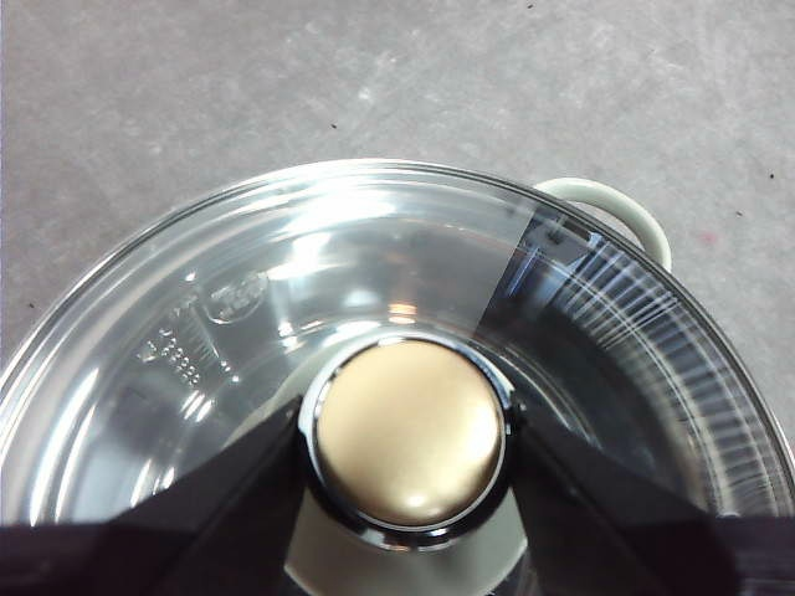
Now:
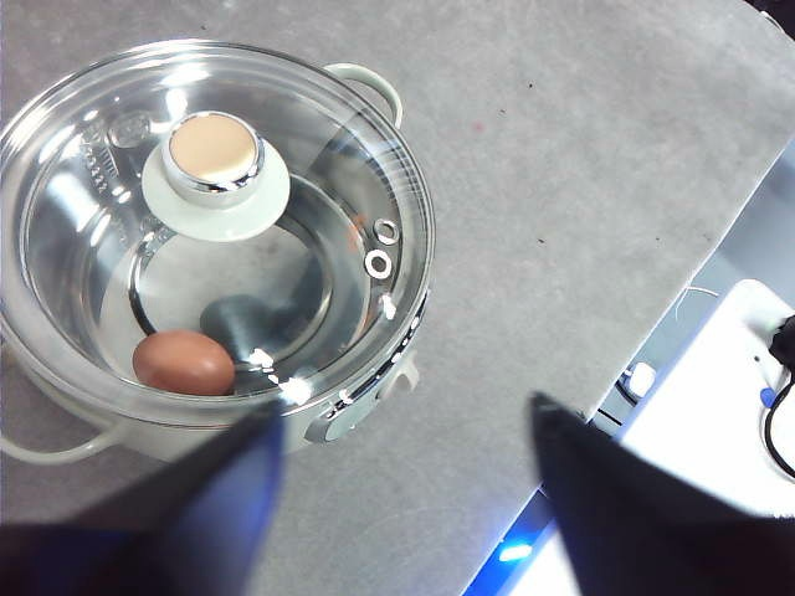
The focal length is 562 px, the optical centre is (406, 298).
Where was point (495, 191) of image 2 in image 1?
[749, 336]
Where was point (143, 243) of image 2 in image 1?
hidden
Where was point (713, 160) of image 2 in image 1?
out of view
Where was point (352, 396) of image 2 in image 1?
out of view
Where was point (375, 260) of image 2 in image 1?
hidden
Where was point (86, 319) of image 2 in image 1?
out of view
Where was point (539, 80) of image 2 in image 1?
[782, 167]
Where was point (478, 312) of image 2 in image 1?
hidden
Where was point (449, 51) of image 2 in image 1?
[650, 135]
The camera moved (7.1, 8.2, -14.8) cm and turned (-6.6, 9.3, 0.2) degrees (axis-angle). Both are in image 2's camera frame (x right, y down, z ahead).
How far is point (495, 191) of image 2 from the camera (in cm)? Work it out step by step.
Same point in image 1: (749, 336)
Lens distortion: small
Corrected for the turn = (749, 336) rotated by (6.6, -9.3, -0.2) degrees = (634, 270)
Shift in x = 634 - 495 = 139 px
Pixels from centre = 634 - 406 = 228 px
Depth = (focal length * move right - pixels from centre * move ahead) / shift = (562 * 7.1 - 228 * (-14.8)) / 139 = (3990.2 - (-3374.4)) / 139 = 7364.6 / 139 = 53.0 cm
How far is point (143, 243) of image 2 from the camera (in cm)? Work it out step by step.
Same point in image 1: hidden, so can't triangulate
Depth: about 39.5 cm
